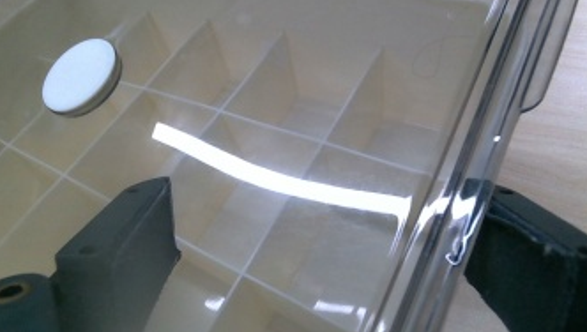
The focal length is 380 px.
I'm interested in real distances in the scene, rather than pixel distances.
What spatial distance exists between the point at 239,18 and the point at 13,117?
0.170 metres

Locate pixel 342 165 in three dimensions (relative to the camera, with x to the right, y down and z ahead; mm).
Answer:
(21, 0, 167)

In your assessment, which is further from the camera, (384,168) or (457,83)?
(457,83)

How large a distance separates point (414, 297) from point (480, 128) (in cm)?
5.3

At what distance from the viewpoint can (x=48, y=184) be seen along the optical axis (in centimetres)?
22.1

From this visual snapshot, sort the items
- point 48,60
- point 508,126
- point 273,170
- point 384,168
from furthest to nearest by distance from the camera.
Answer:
1. point 48,60
2. point 273,170
3. point 384,168
4. point 508,126

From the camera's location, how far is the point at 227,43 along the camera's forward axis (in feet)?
0.788

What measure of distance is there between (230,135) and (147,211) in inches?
4.59

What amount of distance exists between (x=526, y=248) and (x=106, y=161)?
0.191 m

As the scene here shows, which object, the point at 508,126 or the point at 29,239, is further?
the point at 29,239

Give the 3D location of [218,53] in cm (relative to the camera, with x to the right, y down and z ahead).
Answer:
(-4.8, -7.1, 24.5)

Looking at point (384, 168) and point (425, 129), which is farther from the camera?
point (425, 129)

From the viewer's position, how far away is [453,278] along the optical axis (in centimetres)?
9.0

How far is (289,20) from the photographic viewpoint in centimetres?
20.5

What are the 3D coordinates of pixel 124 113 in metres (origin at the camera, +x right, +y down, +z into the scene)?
(-0.091, -0.028, 0.203)

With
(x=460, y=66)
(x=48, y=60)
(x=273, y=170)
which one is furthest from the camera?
(x=48, y=60)

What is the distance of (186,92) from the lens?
231 millimetres

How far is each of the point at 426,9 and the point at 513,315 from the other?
0.131 m

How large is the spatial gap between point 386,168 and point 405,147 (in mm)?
56

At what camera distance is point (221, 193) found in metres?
0.205

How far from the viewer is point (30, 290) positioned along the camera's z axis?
60 millimetres

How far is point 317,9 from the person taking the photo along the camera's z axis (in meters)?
0.193

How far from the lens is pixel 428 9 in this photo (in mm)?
166
